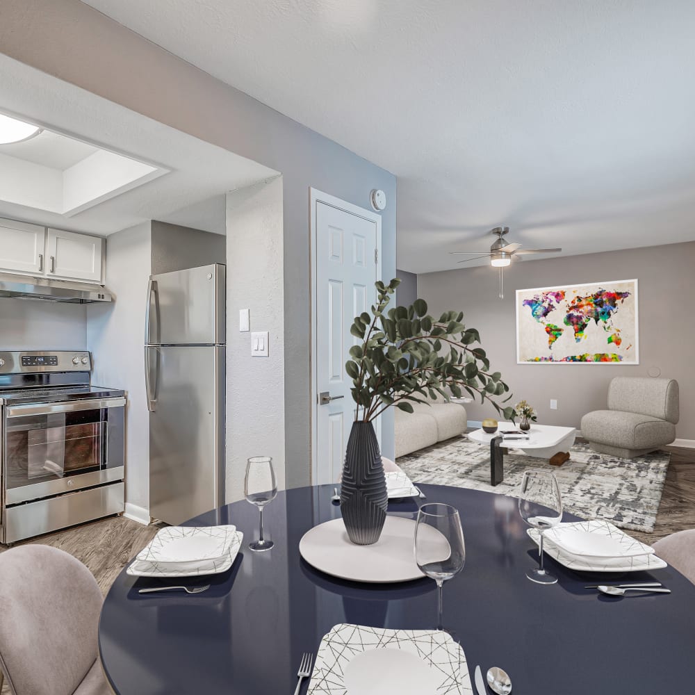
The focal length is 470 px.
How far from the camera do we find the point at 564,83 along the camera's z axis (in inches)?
86.8

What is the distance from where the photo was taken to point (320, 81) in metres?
2.16

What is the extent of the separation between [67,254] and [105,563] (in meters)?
2.28

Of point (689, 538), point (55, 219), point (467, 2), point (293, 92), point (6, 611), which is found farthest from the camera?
point (55, 219)

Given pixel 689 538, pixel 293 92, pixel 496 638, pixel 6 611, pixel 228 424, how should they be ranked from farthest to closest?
pixel 228 424, pixel 293 92, pixel 689 538, pixel 6 611, pixel 496 638

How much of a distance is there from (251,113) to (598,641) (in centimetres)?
242

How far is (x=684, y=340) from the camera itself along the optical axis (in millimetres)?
5555

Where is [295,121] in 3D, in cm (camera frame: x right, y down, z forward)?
(-28, -123, 253)

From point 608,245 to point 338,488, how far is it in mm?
5568

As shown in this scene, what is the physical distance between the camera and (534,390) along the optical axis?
6641 millimetres

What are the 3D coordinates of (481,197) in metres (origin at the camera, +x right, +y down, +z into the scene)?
(1.11, -1.24, 3.86)

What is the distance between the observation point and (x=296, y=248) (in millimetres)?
2543

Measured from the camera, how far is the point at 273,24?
69.8 inches

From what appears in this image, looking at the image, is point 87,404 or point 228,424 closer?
point 228,424

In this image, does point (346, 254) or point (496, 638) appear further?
point (346, 254)

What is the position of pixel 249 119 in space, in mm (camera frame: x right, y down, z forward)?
(-483, -1125, 2301)

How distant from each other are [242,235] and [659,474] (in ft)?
14.2

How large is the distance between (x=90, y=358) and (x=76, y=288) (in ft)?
2.22

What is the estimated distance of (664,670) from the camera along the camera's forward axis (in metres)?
0.67

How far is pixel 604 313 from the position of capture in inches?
239

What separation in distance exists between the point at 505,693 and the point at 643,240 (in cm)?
605

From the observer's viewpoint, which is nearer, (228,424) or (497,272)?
(228,424)

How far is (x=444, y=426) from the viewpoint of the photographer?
574cm
